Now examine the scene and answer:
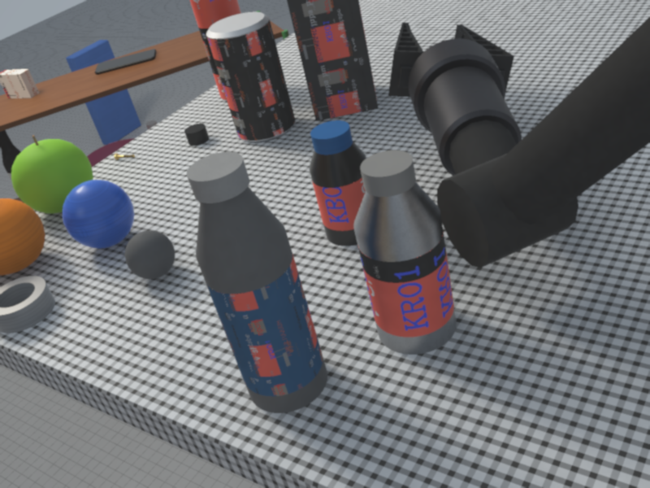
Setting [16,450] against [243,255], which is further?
[16,450]

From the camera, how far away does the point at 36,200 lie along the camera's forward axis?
0.681 m

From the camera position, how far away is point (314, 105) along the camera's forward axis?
758 millimetres

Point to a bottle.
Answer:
(255,287)

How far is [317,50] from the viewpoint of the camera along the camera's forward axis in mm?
724

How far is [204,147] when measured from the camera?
2.544 feet

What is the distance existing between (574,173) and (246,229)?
0.576 feet

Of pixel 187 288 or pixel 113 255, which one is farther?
pixel 113 255

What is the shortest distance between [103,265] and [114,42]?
4.084 metres

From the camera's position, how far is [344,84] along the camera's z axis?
74.5 centimetres

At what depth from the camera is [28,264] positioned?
2.060ft

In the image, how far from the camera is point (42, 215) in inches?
28.40

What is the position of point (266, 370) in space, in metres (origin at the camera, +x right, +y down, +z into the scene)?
(-0.034, 0.073, 0.406)

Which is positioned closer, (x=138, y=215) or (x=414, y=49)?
(x=414, y=49)

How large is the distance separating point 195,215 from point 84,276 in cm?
11.3

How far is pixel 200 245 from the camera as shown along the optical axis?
374mm

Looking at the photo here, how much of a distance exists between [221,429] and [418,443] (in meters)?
0.121

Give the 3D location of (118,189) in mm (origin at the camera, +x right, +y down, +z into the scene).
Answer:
(-183, -49, 620)
